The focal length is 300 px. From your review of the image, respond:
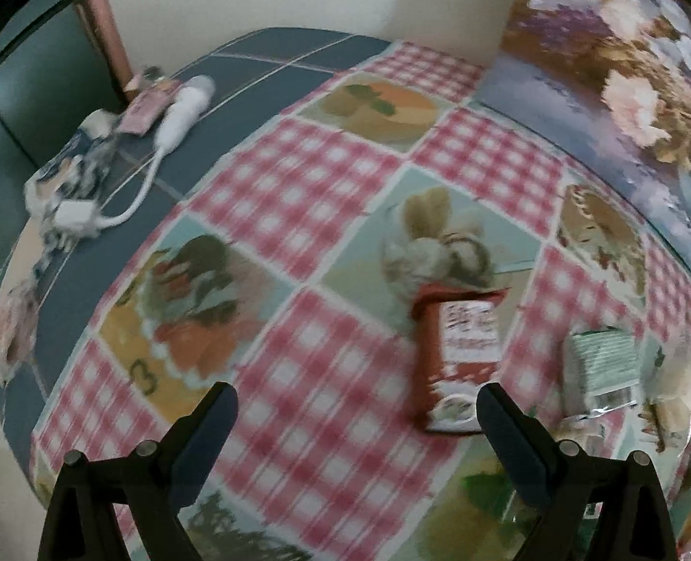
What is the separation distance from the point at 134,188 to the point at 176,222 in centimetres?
8.8

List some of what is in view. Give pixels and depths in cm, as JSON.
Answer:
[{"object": "tablecloth", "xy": [307, 356], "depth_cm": 15.8}]

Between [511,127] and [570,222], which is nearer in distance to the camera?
[570,222]

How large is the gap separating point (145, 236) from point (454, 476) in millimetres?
269

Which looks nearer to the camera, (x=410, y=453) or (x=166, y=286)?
(x=410, y=453)

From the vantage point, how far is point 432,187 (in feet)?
0.67

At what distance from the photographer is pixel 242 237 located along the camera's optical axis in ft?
0.63

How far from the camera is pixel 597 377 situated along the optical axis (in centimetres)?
11.9

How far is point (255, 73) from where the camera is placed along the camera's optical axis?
0.30 m

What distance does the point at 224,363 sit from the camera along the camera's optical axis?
0.514ft

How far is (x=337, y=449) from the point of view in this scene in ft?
0.45

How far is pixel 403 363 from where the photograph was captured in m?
0.15

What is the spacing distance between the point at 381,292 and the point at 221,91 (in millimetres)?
314

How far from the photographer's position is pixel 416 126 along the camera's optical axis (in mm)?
236

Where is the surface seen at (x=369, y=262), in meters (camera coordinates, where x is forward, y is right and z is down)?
(0.180, 0.015, -0.011)

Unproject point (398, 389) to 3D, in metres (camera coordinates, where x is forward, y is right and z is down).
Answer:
(0.149, 0.028, 0.057)

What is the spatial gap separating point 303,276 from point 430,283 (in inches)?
3.00

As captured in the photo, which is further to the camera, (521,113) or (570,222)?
(521,113)
